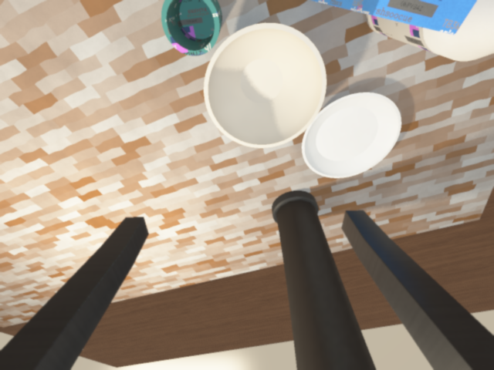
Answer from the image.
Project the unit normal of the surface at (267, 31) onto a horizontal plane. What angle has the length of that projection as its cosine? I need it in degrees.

26

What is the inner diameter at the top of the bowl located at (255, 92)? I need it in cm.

13

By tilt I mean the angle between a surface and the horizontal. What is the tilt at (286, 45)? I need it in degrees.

51

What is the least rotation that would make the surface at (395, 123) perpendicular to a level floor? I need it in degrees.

52

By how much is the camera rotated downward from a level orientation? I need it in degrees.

49

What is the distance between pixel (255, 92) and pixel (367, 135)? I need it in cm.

19

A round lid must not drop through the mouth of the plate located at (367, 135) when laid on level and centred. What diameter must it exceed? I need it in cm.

14

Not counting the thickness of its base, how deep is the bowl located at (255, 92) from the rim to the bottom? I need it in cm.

5

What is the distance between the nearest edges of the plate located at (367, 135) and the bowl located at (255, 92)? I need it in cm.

3

